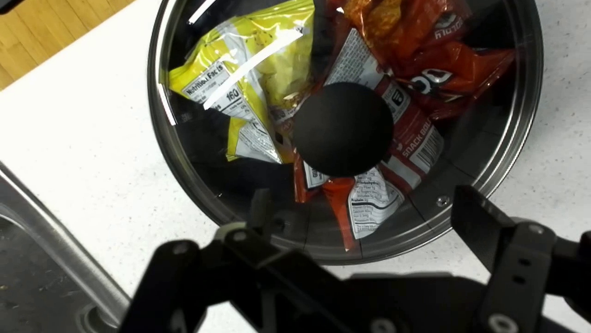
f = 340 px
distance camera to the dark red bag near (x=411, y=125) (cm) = 25.1
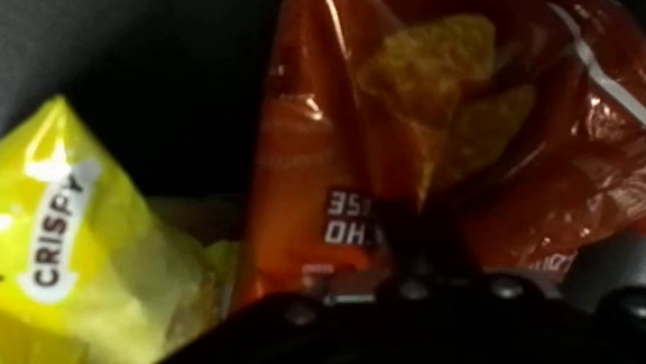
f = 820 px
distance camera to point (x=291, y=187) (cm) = 16.4
